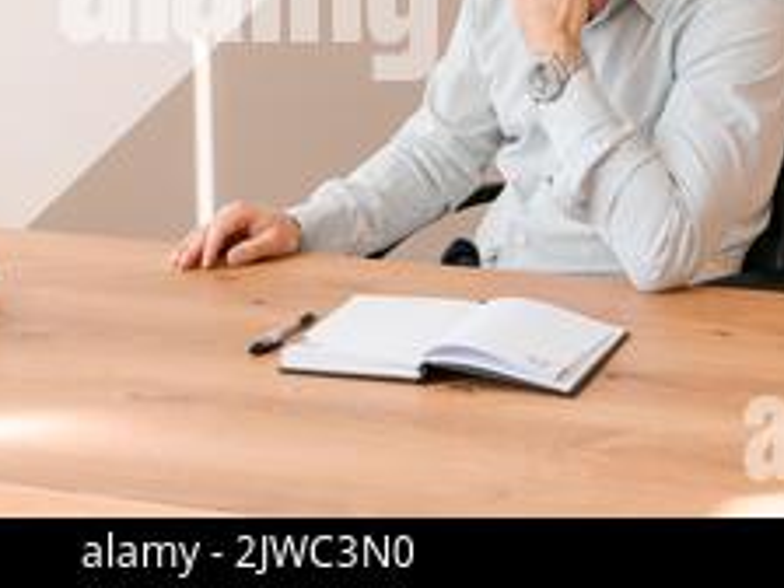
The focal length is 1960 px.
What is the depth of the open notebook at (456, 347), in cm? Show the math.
Opposite edges: (307, 328), (615, 352)
True span ≈ 30.8 cm
Span in the image = sqrt((615 - 307)^2 + (352 - 328)^2) = 309 px
Distance from the camera = focal length * true span / span in the image = 1960 * 30.8 / 309 = 195.4 cm
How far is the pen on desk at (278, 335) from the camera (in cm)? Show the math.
Opposite edges: (249, 354), (318, 317)
True span ≈ 8.1 cm
Span in the image = sqrt((318 - 249)^2 + (354 - 317)^2) = 78 px
Distance from the camera = focal length * true span / span in the image = 1960 * 8.1 / 78 = 203.5 cm
